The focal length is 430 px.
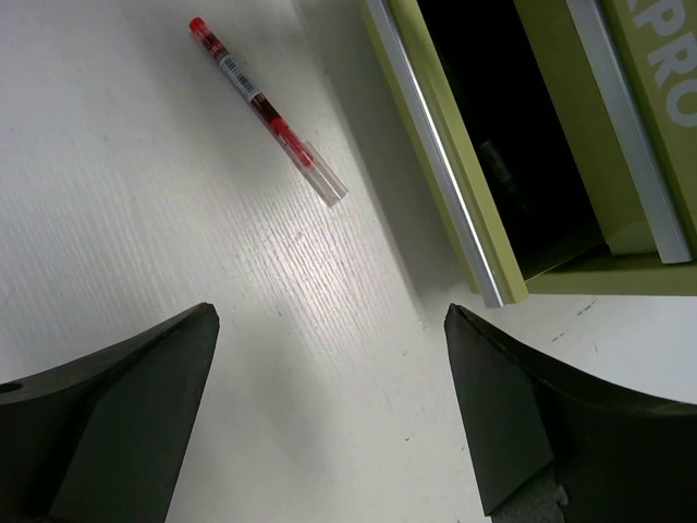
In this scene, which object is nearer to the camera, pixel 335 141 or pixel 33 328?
pixel 33 328

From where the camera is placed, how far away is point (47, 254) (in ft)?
0.773

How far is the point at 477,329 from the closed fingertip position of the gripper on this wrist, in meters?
0.052

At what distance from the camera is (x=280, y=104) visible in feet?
0.912

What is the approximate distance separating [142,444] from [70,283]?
181 millimetres

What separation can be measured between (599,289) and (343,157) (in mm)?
176

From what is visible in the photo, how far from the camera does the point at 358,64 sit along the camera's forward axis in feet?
0.968

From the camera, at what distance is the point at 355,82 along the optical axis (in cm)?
29.4

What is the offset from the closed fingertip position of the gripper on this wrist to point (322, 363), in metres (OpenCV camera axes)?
(-0.011, 0.045, 0.128)

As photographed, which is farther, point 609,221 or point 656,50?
point 609,221

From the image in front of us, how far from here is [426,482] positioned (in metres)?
0.294

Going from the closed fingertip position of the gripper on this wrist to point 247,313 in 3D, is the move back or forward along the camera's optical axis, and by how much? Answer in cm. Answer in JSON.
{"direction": "forward", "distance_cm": 11.6}

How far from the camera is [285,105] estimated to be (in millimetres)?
279

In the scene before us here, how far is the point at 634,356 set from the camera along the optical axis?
1.160ft

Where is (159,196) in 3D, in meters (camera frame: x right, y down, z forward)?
(-0.113, -0.043, 0.254)

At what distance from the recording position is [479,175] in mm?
225

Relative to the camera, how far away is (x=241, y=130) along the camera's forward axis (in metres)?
0.270

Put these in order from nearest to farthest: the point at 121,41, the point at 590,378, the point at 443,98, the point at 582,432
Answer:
the point at 582,432 → the point at 590,378 → the point at 443,98 → the point at 121,41

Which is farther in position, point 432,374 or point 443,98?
point 432,374

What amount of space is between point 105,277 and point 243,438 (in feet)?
0.413

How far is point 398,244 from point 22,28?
0.255 metres

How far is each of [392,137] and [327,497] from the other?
0.245 m

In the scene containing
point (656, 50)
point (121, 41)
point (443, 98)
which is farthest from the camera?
point (121, 41)

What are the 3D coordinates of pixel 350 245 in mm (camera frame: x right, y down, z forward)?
(1, -15, 287)

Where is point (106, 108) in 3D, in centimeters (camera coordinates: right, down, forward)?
(-14.3, -9.4, 24.8)

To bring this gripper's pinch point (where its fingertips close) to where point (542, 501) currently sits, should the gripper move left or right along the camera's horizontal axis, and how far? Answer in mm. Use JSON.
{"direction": "right", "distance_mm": 43}

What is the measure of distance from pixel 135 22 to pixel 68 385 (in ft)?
0.845
